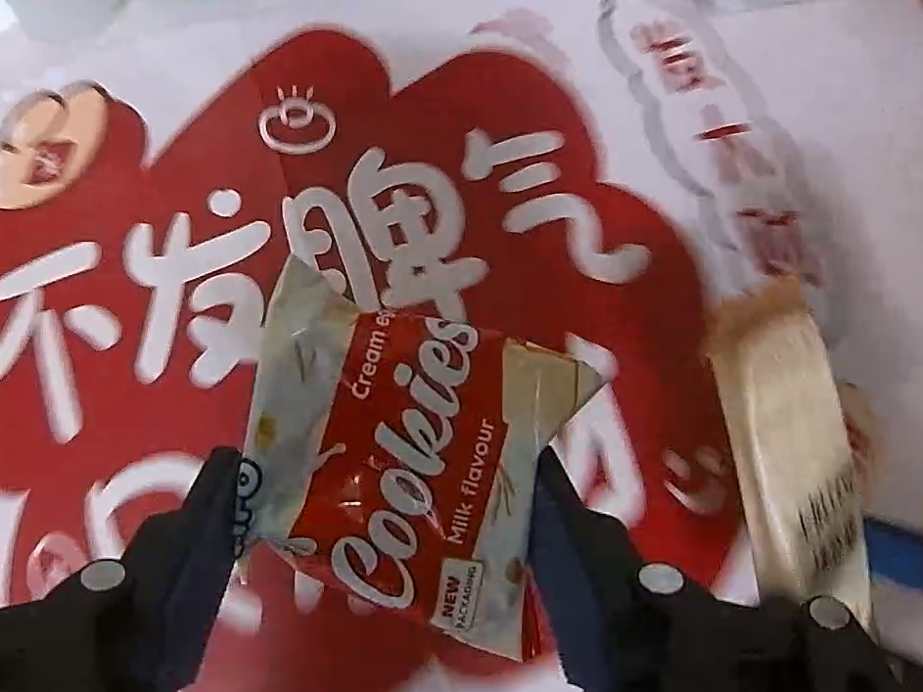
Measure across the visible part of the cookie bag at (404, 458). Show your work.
True size ≈ 5.6 cm
Edge pixels: (355, 596), (454, 321)
Size in the image = sqrt((454 - 355)^2 + (596 - 321)^2) = 292 px
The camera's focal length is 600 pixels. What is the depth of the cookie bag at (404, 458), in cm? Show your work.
Depth = focal length * true size / size in the image = 600 * 5.6 / 292 = 11.5 cm
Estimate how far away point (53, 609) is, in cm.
6.6
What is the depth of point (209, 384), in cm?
22.0
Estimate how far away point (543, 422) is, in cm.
11.3
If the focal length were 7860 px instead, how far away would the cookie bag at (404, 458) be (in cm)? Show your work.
Depth = focal length * true size / size in the image = 7860 * 5.6 / 292 = 150.7 cm
